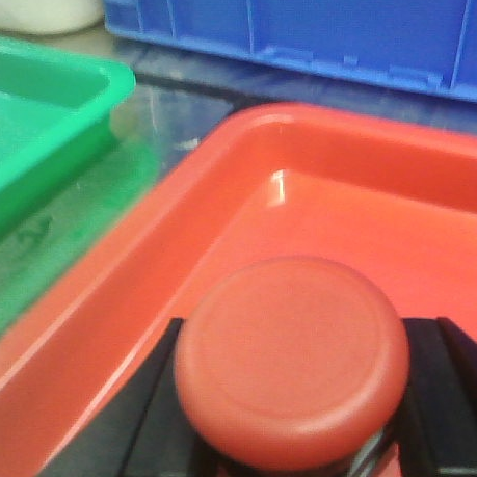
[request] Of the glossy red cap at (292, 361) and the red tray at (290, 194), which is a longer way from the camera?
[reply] The red tray lies farther out.
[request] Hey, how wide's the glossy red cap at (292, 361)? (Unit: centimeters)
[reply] I'd say 3.6 centimeters.
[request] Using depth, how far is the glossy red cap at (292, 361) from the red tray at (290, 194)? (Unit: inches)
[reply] I'd say 7.1 inches.
